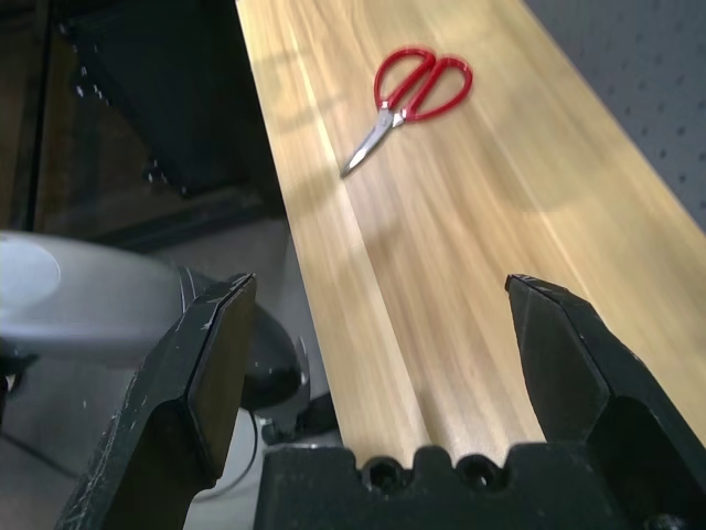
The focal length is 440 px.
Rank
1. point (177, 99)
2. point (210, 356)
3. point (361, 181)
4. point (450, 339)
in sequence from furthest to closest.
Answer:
1. point (177, 99)
2. point (361, 181)
3. point (450, 339)
4. point (210, 356)

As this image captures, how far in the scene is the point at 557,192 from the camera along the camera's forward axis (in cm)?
34.2

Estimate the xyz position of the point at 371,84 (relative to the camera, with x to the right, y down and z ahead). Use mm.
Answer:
(20, -170, 421)

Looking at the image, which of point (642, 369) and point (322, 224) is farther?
point (322, 224)

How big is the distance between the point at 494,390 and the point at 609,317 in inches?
3.68

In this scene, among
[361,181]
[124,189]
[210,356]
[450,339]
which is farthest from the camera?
[124,189]

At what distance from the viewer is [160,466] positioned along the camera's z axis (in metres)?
0.076

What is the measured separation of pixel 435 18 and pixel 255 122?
1.996 ft

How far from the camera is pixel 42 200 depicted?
1.202 meters

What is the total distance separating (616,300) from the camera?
296 millimetres

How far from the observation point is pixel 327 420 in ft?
2.604

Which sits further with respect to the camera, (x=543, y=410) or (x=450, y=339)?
(x=450, y=339)

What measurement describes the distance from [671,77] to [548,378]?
0.312m

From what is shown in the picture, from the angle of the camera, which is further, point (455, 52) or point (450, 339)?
point (455, 52)

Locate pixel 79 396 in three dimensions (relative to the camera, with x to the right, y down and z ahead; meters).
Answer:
(-0.609, 0.306, 0.974)

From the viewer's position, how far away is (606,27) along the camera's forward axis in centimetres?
34.8

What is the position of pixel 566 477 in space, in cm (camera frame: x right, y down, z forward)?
(2.8, 2.8, 5.6)

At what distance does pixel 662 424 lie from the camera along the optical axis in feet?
0.230

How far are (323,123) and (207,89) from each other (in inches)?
22.74

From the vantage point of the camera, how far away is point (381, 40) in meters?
0.448

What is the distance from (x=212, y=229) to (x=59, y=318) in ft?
2.511

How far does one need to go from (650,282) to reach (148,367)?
1.070ft

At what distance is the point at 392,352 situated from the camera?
297mm
